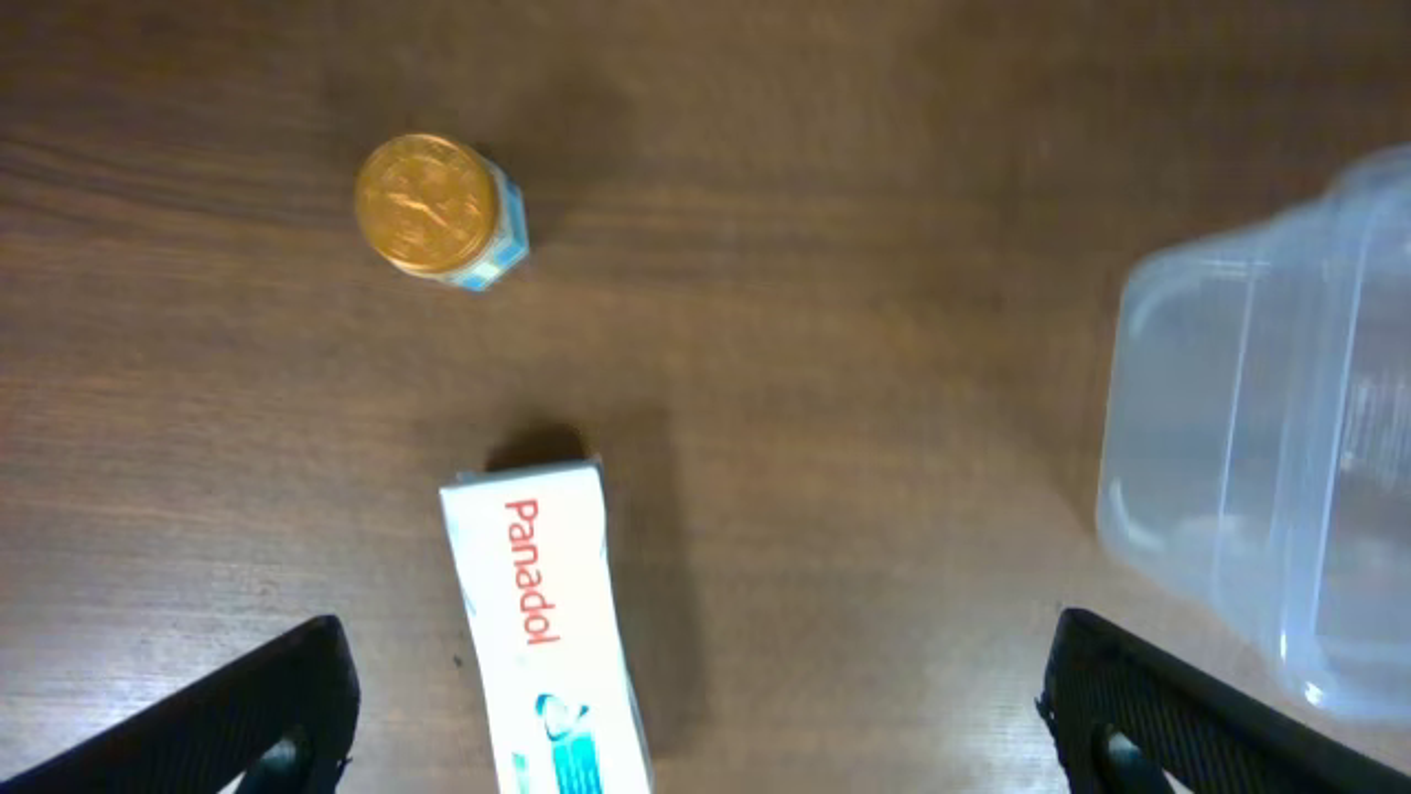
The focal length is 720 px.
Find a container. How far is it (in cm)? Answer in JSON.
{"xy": [437, 197], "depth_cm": 20.0}
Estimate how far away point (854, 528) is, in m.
0.263
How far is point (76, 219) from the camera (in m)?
0.246
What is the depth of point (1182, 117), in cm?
25.8
